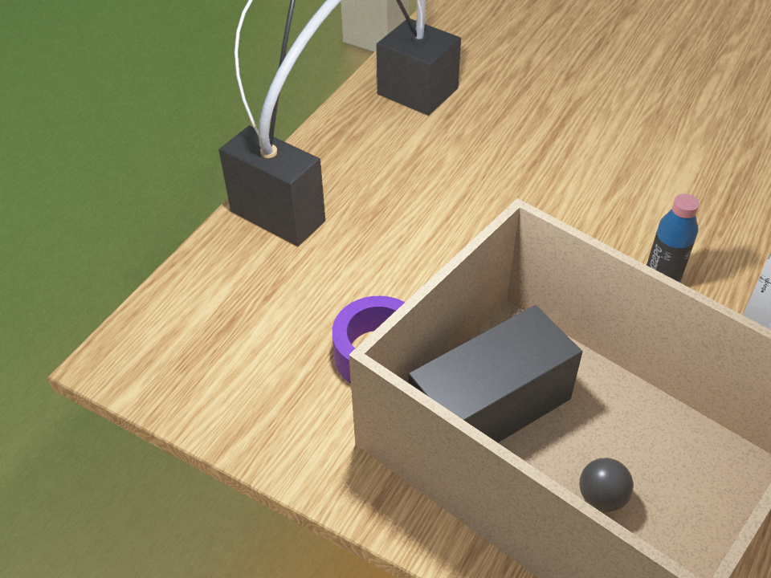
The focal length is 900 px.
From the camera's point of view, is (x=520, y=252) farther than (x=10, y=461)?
No

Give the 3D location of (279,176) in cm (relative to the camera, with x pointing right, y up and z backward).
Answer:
(-13.7, 14.7, -116.7)

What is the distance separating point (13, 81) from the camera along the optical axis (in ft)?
8.467

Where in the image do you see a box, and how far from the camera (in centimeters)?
[504, 375], 97.9 centimeters

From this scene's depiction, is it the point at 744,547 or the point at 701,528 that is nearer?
the point at 744,547

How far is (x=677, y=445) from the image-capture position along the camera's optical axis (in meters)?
1.027

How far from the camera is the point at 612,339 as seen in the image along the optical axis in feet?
3.549

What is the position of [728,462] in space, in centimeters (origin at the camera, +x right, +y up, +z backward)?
(38.7, -19.6, -101.1)

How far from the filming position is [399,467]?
99.3 centimetres

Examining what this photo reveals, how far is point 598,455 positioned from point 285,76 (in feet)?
1.911

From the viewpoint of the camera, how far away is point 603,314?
3.493ft

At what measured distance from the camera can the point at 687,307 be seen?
96.7 centimetres

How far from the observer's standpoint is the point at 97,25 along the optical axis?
2770mm

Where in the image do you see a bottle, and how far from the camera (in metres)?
(675,238), 1.113 metres

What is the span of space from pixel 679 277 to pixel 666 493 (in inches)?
12.26

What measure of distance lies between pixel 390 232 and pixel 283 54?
292 mm

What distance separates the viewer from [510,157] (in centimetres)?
136.9

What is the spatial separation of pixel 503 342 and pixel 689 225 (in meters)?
0.294
